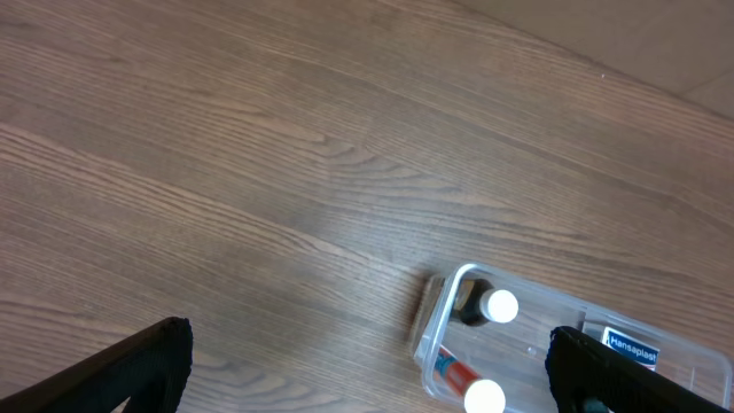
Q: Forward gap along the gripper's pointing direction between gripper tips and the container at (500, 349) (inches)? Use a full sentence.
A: The gripper's remaining advance to be level with the container at (500, 349) is 10.4 in.
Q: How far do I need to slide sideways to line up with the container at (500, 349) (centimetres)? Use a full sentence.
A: The lateral move that lines the hand up with the container at (500, 349) is 16.3 cm right.
